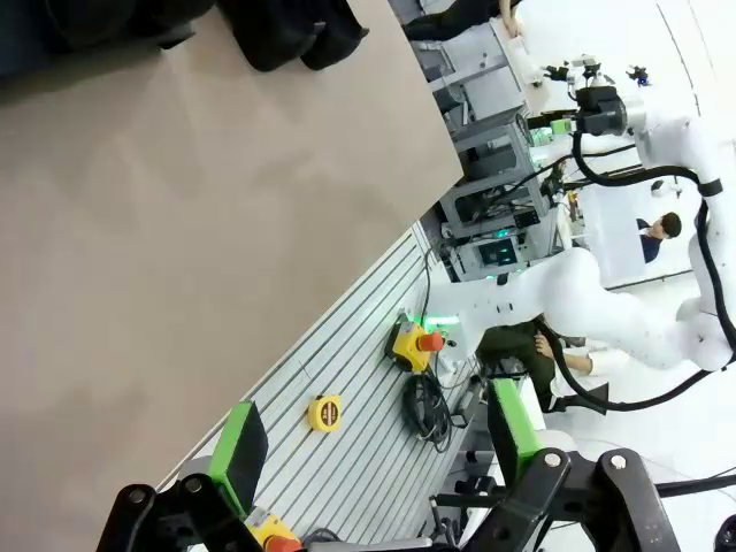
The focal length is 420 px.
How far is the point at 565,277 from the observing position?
75.2cm

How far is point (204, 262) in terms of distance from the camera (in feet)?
1.307

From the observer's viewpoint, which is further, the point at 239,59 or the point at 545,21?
the point at 545,21

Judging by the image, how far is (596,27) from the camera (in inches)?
115.65

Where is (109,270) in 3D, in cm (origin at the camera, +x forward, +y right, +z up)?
(31.7, -22.5, 1.1)

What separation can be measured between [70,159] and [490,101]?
4235mm

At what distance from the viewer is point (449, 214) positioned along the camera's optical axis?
275.9cm

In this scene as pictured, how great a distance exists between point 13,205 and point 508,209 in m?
3.086

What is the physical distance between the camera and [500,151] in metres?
2.848

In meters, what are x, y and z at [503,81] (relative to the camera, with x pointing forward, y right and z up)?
(3.684, 1.338, 2.007)

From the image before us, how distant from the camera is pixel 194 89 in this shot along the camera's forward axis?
1.342 feet

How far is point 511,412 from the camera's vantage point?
11.3 cm

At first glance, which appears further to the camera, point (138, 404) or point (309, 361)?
point (309, 361)

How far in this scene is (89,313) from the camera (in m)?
0.296

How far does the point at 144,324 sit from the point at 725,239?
2.785 feet

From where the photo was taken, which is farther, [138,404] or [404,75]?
[404,75]

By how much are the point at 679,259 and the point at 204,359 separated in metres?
4.287

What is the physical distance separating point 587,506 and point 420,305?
88.2 centimetres

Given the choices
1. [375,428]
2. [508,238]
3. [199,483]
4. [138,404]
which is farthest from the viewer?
[508,238]

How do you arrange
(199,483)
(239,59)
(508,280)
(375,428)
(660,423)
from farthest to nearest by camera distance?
(660,423) > (508,280) > (375,428) > (239,59) > (199,483)

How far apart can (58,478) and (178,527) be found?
0.265 m

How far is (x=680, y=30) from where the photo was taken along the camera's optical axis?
251.5 centimetres

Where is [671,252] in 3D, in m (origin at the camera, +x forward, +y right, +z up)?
(3.277, 2.904, 0.295)
